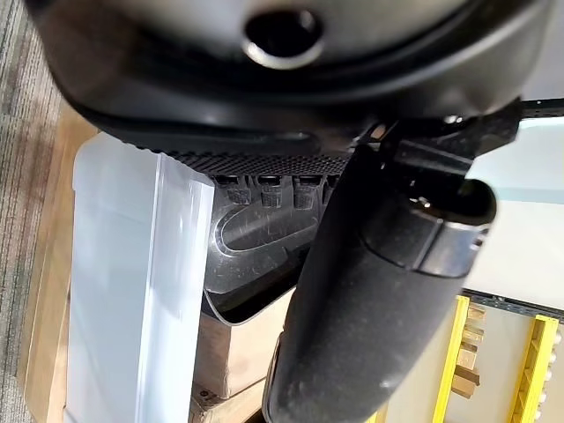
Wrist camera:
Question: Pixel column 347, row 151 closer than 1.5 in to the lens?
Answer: No

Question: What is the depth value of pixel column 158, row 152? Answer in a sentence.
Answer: The picture puts pixel column 158, row 152 at a depth of 3.2 in.

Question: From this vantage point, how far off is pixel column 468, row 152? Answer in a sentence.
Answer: In camera coordinates, pixel column 468, row 152 has a depth of 2.4 in.

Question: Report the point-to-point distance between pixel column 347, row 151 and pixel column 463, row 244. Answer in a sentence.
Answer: Taking depth into account, pixel column 347, row 151 and pixel column 463, row 244 are 1.5 in apart.

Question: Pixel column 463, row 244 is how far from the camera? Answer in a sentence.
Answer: The camera's distance to pixel column 463, row 244 comes out to 2.5 in.

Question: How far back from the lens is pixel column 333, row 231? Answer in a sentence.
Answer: The camera sees pixel column 333, row 231 at a depth of 3.1 in.

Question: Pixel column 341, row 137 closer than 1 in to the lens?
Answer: No

